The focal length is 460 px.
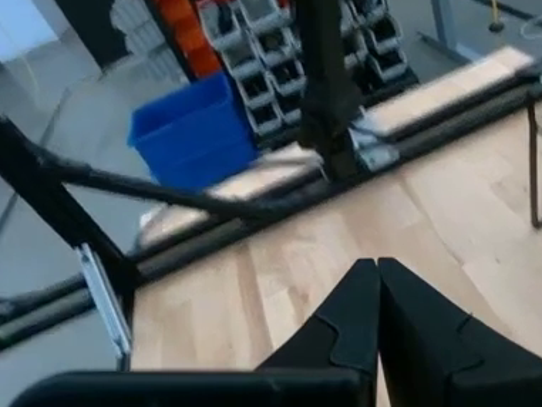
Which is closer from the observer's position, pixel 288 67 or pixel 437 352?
pixel 437 352

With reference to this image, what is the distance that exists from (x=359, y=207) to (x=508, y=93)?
30.2 cm

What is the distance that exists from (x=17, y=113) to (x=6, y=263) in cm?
245.0

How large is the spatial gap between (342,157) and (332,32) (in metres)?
0.191

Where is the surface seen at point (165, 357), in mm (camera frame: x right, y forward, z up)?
(-127, 589, -191)

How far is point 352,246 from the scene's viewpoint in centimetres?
59.5

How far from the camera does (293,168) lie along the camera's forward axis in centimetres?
75.9

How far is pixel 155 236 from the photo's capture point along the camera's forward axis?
758 mm

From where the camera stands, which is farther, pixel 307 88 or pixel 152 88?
pixel 152 88

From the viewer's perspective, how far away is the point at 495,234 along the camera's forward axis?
1.687 feet

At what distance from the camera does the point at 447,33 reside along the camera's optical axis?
2513 millimetres

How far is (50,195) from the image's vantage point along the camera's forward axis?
0.599m

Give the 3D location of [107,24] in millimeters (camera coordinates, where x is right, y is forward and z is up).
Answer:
(-1512, 4489, 1673)

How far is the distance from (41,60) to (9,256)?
306.1cm

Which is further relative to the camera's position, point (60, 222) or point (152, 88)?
point (152, 88)

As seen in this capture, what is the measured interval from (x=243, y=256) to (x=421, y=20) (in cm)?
285.7

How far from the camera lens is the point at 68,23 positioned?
4.698 m

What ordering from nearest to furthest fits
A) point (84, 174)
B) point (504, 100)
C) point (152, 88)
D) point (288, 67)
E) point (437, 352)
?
point (437, 352) < point (84, 174) < point (504, 100) < point (288, 67) < point (152, 88)

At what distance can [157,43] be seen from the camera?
8.356 ft

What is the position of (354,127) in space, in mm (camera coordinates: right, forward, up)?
(137, 732, 123)

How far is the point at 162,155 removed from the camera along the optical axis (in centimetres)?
229.5

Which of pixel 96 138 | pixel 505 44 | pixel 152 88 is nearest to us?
pixel 505 44

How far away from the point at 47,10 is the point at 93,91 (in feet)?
3.377
